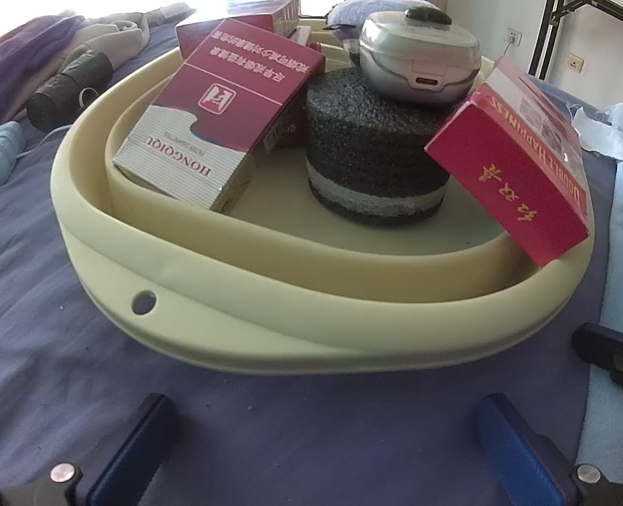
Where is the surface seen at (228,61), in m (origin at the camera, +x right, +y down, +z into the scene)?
(-0.034, -0.079, 0.127)

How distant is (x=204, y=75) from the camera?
4.98 inches

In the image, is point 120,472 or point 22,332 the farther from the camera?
point 22,332

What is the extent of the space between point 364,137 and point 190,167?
62mm

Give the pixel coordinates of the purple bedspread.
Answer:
[12,356]

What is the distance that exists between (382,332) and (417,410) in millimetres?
50

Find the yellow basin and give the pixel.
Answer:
[237, 316]

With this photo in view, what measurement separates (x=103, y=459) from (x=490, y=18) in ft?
6.923

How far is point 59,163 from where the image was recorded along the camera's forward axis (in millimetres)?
111

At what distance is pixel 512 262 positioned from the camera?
101 mm

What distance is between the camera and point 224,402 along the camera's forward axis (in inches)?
4.19

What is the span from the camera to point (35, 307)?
12.7 centimetres

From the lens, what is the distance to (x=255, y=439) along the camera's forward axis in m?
0.098

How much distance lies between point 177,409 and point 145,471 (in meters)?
0.029

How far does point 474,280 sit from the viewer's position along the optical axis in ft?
0.323

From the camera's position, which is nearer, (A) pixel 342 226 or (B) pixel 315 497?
(B) pixel 315 497

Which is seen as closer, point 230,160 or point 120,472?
point 120,472

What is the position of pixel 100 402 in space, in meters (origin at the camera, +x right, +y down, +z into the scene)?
(-0.076, 0.050, 0.102)

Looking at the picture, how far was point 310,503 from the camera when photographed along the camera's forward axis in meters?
0.085
